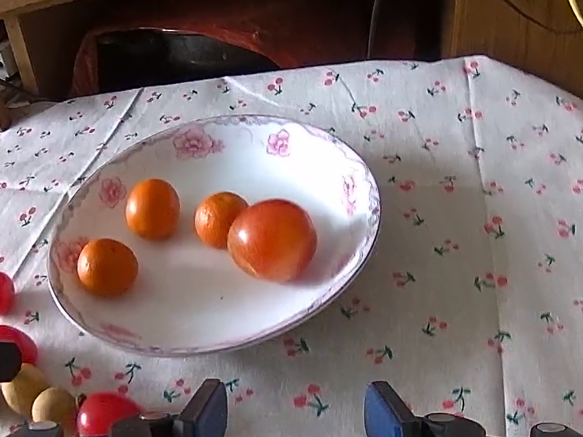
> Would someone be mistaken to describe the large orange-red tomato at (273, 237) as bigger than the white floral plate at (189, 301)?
yes
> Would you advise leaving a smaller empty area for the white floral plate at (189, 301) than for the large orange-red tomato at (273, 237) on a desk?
no
